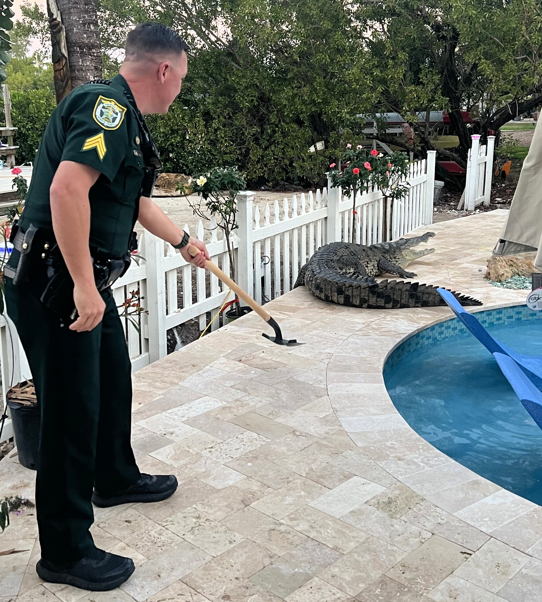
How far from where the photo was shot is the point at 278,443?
3.31m

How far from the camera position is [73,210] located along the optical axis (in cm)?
198

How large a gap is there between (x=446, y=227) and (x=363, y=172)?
2827mm

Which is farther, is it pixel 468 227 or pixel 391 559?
pixel 468 227

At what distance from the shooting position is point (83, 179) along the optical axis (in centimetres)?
199

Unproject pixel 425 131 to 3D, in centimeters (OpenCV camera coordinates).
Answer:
(346, -380, 1408)

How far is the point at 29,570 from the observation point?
2.36 meters

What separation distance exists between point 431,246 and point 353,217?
1.38 metres

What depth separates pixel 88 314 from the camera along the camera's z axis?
7.00 ft

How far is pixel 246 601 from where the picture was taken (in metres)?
2.14

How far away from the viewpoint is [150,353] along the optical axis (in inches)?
189

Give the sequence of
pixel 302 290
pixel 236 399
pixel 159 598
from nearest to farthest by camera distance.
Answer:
pixel 159 598 → pixel 236 399 → pixel 302 290

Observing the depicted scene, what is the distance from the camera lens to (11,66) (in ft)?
113

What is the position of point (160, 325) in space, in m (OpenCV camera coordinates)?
(-0.84, 0.19, 4.77)

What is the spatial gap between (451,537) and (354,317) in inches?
122

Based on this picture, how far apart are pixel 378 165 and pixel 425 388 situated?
148 inches

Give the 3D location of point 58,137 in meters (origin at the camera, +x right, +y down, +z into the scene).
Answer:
(-0.71, -0.55, 2.10)

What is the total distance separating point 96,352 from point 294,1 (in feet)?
40.9

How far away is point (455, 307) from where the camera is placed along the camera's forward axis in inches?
166

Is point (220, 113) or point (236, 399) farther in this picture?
point (220, 113)

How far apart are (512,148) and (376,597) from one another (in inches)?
575

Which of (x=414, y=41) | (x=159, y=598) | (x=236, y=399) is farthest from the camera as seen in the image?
(x=414, y=41)
